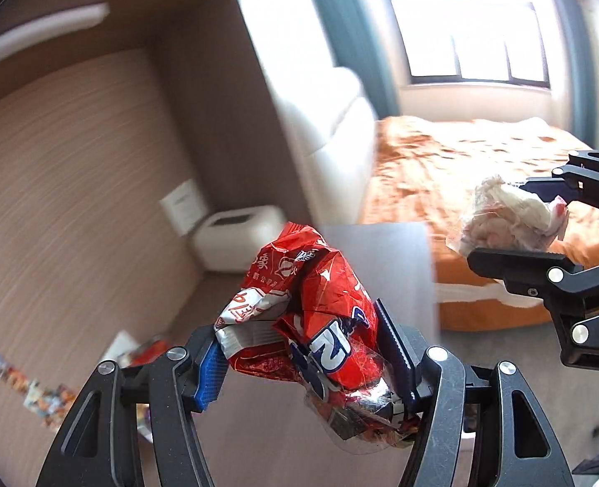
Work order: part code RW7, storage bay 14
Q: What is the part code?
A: The part code is RW7.
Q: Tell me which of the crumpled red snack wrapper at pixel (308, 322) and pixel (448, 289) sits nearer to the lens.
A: the crumpled red snack wrapper at pixel (308, 322)
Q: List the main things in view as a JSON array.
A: ["crumpled red wrapper", "black gripper jaws", "second black gripper", "crumpled pale wrapper", "bed with orange cover", "window", "curtains", "white box-like object", "wood-grain surface"]
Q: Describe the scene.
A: A black gripper holds a crumpled red wrapper in a bedroom, while another gripper at the right holds a crumpled pale wrapper. Behind them are a bed with an orange cover and a bright window with curtains. A wood-grain surface fills much of the left side.
